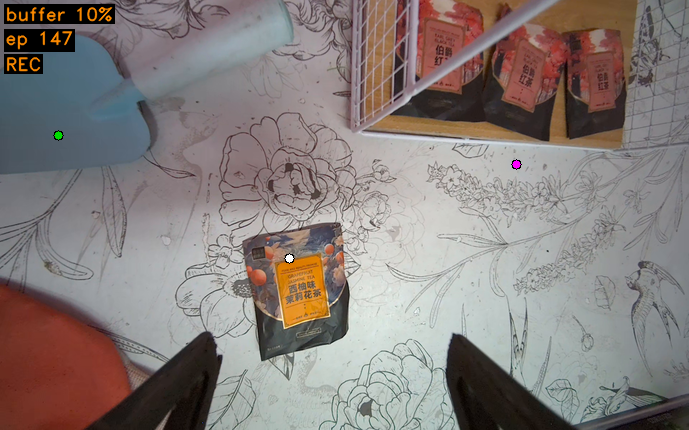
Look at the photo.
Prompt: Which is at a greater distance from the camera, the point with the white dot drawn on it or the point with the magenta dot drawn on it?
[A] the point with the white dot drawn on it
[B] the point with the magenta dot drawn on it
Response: [B]

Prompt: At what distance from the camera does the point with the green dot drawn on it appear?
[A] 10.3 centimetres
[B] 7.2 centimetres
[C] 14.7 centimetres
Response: [C]

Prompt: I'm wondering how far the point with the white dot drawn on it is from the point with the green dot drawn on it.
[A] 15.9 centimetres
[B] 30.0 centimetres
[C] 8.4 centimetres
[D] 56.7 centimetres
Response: [A]

